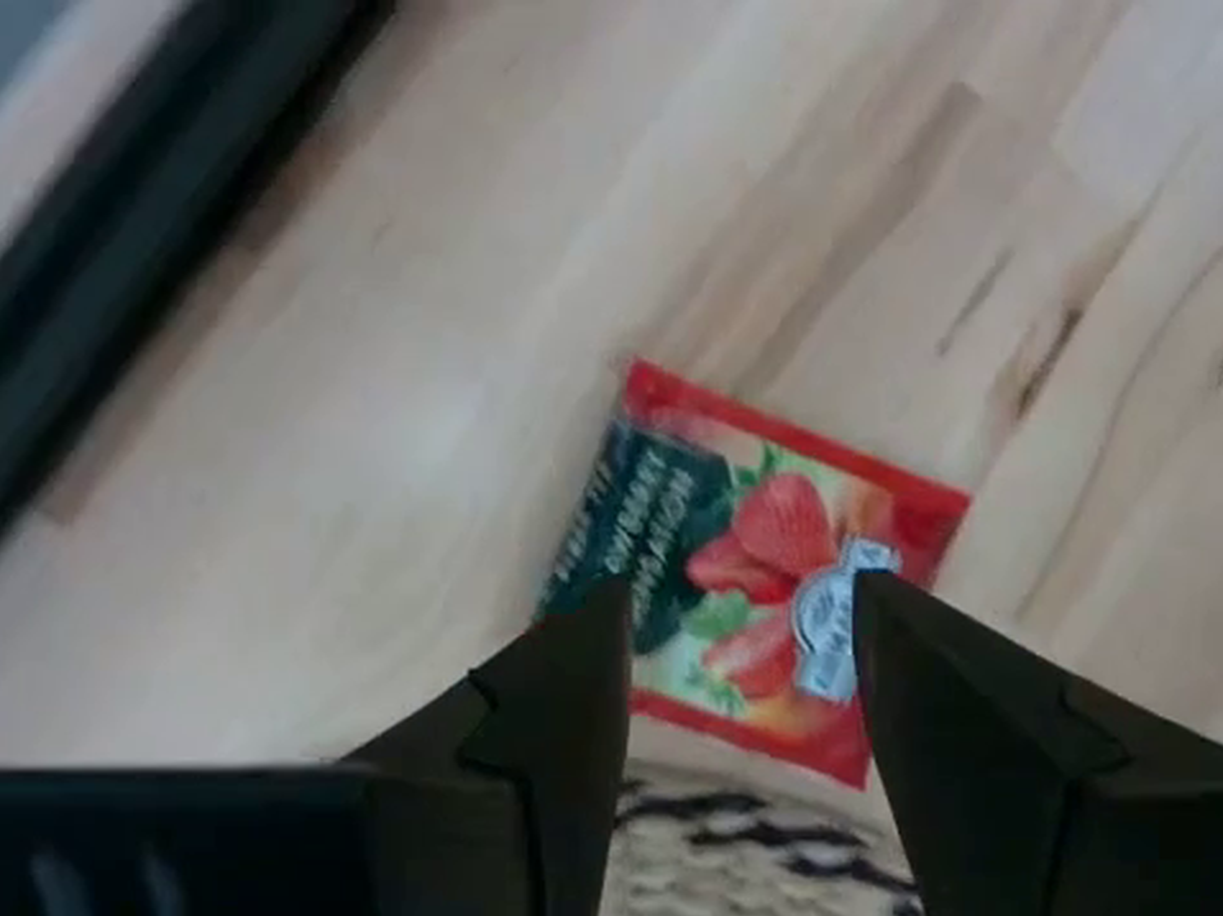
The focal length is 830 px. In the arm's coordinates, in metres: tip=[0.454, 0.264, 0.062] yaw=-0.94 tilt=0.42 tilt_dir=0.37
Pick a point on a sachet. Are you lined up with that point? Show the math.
Sachet: pixel (758, 548)
Going straight down, the gripper lands at: (695, 581)
Gap right in the picture ≈ 0.012 m
Gap up in the picture ≈ 0.006 m
Picture right, in the arm's axes = (cos(yaw), sin(yaw)) = (cos(-0.94), sin(-0.94)) = (0.590, -0.808)
Picture up, in the arm's axes = (-sin(yaw), cos(yaw)) = (0.808, 0.590)
Move = gap right × picture right + gap up × picture up = 0.012 × (0.590, -0.808) + 0.006 × (0.808, 0.590) = (0.012, -0.006) m
New position = tip + move = (0.454, 0.264) + (0.012, -0.006) = (0.466, 0.258) m
Distance to move = √(0.012² + (-0.006)²) = 0.013 m
Lined up (within 0.02 m)? 0.013 < 0.02, so yes
